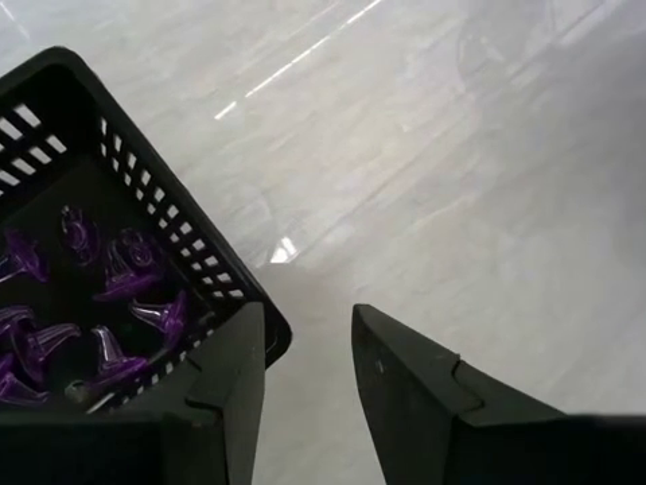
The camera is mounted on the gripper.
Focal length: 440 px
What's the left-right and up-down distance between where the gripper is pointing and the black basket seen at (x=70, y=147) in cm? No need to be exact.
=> 9 cm left, 3 cm up
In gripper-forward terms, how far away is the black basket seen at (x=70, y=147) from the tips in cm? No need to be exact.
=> ~7 cm
